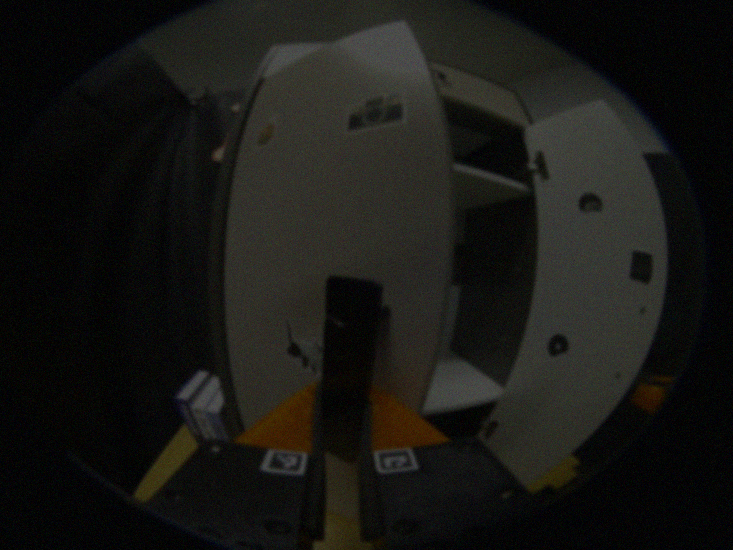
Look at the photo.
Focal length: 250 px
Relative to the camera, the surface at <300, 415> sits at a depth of 10.3 centimetres.
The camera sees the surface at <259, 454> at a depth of 5.9 centimetres.
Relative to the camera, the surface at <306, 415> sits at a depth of 10.5 centimetres.
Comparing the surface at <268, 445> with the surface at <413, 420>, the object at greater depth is the surface at <413, 420>.
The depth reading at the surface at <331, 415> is 12.0 centimetres.
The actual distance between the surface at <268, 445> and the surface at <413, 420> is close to 6.9 centimetres.
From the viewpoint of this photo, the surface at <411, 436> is 8.5 centimetres away.
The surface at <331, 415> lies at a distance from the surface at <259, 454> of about 6.6 centimetres.
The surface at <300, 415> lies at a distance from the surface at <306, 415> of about 0.3 centimetres.
